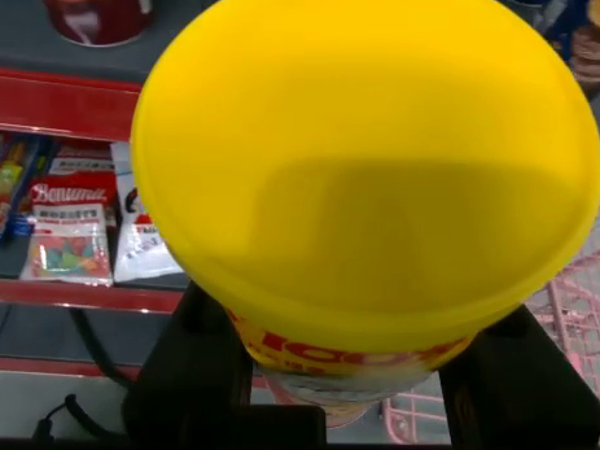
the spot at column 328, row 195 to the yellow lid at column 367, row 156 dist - 0.009 meters
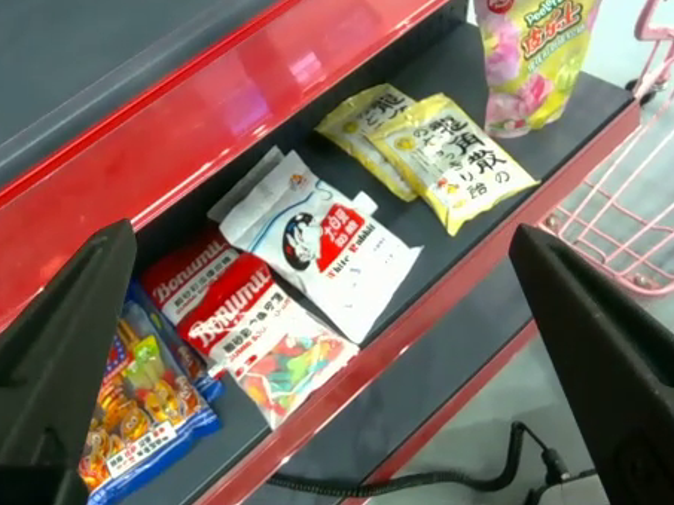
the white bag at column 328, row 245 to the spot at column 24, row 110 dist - 0.410 meters
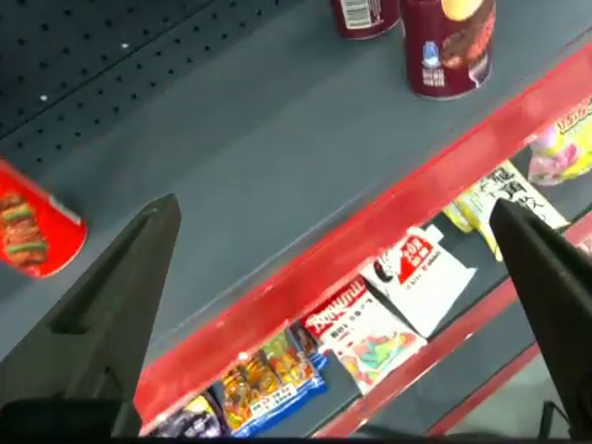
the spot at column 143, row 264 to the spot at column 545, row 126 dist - 0.329 meters
